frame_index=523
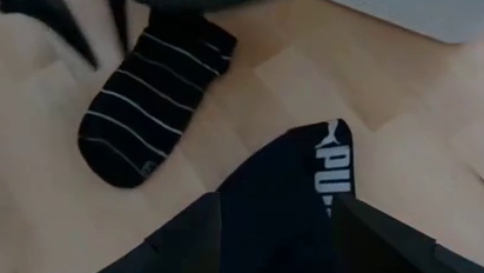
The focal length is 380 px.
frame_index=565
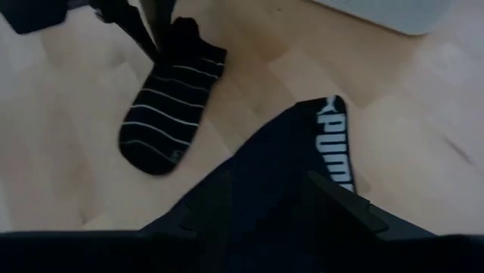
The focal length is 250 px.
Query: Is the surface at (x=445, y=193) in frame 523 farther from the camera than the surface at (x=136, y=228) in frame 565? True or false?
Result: True.
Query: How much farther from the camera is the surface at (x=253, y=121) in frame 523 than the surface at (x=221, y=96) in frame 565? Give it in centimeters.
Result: 4.1cm.
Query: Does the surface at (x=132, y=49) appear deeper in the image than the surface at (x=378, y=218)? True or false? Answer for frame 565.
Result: True.
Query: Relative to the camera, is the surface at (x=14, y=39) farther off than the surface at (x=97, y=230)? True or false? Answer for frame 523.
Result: True.
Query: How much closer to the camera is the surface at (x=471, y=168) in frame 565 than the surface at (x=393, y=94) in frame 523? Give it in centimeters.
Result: 9.5cm.
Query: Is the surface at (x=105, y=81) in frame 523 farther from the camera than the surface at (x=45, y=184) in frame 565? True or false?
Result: True.
